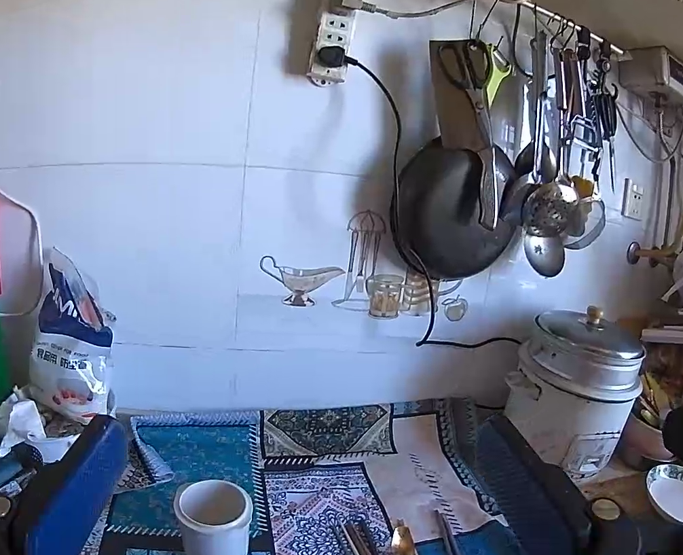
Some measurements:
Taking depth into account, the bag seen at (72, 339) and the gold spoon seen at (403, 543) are 20 inches apart.
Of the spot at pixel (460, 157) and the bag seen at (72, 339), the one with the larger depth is the spot at pixel (460, 157).
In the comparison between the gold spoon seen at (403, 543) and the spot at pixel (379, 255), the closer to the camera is the gold spoon seen at (403, 543).
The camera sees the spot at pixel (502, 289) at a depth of 29 inches.
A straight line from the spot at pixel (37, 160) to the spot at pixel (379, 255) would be 22 inches long.
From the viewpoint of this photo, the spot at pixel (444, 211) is 23 inches away.
